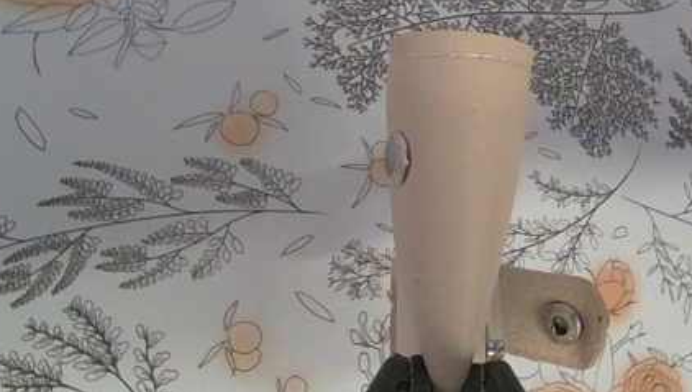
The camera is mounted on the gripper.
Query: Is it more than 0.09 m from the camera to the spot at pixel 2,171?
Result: Yes.
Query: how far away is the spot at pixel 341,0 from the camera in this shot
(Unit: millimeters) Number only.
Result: 235
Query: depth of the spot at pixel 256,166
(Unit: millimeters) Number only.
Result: 216
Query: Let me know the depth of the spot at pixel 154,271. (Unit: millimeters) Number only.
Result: 203
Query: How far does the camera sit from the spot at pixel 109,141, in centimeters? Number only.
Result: 20.6
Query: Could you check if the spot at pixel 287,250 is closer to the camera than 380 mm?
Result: Yes.
